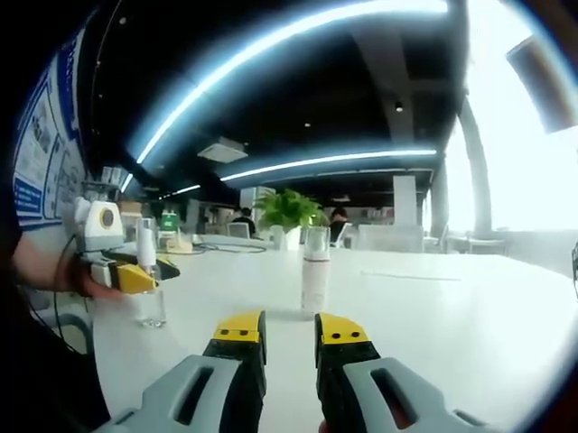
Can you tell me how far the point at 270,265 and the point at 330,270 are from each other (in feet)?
0.623

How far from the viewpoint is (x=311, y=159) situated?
421.2 cm

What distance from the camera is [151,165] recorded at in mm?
3976

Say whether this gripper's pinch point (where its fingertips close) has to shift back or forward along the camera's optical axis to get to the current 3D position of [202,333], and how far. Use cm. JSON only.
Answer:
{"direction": "forward", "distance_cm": 3.9}

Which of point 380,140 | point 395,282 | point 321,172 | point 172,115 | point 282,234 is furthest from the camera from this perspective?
point 321,172

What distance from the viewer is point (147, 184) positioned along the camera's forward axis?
4.407 meters

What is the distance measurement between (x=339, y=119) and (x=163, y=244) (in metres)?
3.132

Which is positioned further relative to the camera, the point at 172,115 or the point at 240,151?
the point at 240,151

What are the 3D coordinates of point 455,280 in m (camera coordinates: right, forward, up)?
(0.412, 0.353, -0.149)

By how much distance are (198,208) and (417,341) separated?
235.85 inches

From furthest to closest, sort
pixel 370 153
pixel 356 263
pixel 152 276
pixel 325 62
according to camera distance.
pixel 370 153
pixel 325 62
pixel 356 263
pixel 152 276

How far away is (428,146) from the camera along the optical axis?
3.175 m

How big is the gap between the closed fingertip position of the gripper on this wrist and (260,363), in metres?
0.074

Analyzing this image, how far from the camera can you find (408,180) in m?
4.663

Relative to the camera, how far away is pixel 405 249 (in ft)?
3.517

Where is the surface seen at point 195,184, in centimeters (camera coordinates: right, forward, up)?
(-309.6, 518.6, 117.5)

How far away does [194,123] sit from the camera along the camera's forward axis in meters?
2.815

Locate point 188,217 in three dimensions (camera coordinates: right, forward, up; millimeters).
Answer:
(-3298, 5154, 153)

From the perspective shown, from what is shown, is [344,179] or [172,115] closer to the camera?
[172,115]

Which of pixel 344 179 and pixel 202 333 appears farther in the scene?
pixel 344 179

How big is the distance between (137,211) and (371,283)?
4.175 ft

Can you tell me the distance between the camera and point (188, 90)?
1.954 m

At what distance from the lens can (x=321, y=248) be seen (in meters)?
0.236

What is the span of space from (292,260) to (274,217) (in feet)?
0.948

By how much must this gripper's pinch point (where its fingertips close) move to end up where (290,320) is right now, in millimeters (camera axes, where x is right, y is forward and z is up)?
(-20, 98, -72)

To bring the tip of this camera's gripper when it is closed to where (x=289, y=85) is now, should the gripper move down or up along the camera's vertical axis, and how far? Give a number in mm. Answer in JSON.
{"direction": "up", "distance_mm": 1959}

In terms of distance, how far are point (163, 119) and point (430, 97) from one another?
14.689 ft
